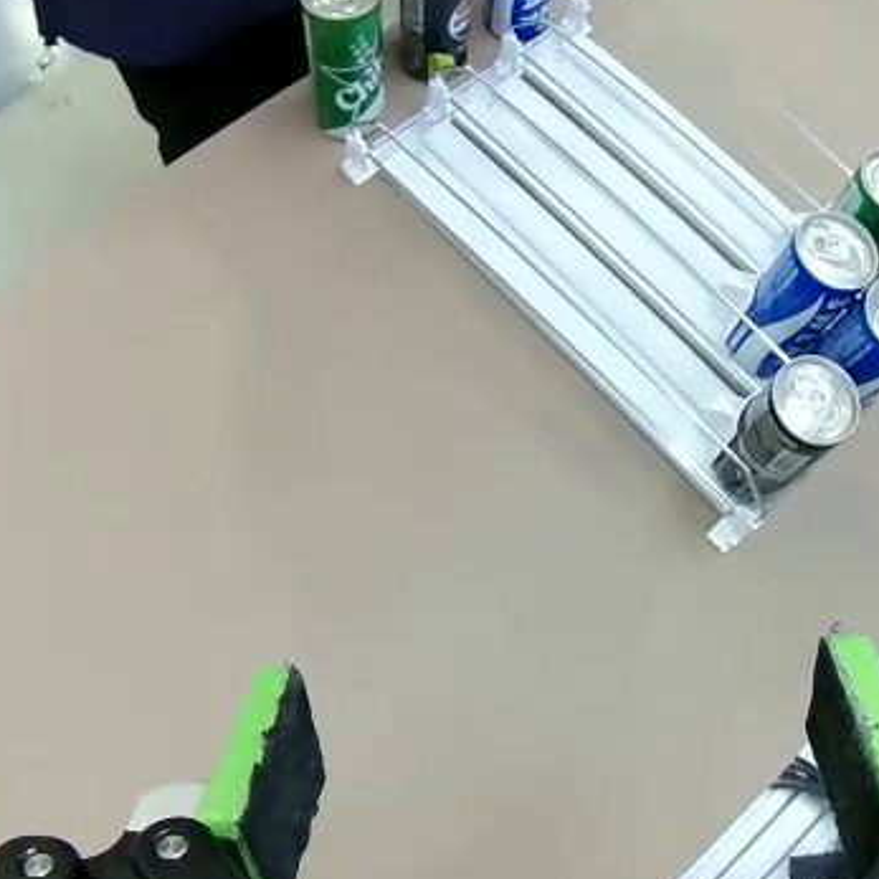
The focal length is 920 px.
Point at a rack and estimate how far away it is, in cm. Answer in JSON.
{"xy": [614, 221], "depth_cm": 64.7}
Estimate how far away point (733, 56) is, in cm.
72.2
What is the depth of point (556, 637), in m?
0.550
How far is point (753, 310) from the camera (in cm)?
56.2
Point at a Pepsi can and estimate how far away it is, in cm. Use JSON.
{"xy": [824, 269], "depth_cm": 49.1}
